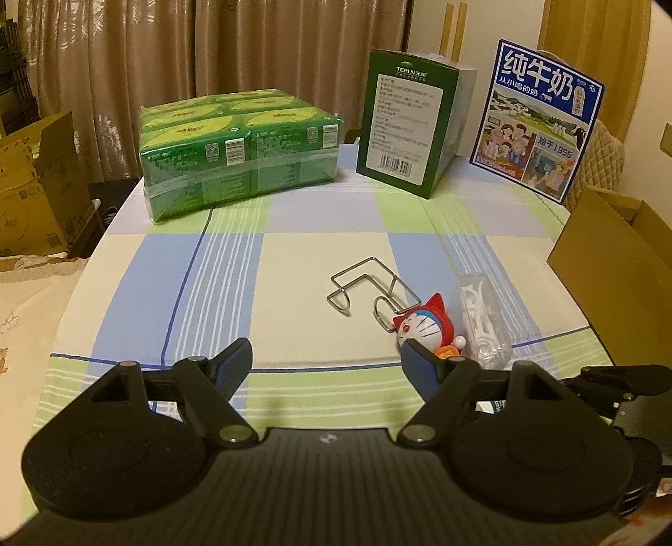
Query: the surface at (156, 158) further than 450 millimetres from cam
Result: no
Query: At what distance from the camera does the surface at (581, 339) appear?
Result: It's about 270 millimetres away.
Query: What's the camera's distance to the surface at (439, 43)?
Result: 809 millimetres.
Query: Straight-line distance, the surface at (156, 158) to the surface at (581, 339)?
Result: The distance is about 529 millimetres.
Query: Out of the surface at (547, 131) and the surface at (286, 215), which one is the farther away?
Result: I think the surface at (547, 131).
Query: Estimate the distance from the camera to the surface at (536, 305).
Result: Its depth is about 306 millimetres.
Query: What is the true 3D distance from the surface at (547, 131) to the surface at (536, 305)?
Result: About 388 millimetres, straight-line.
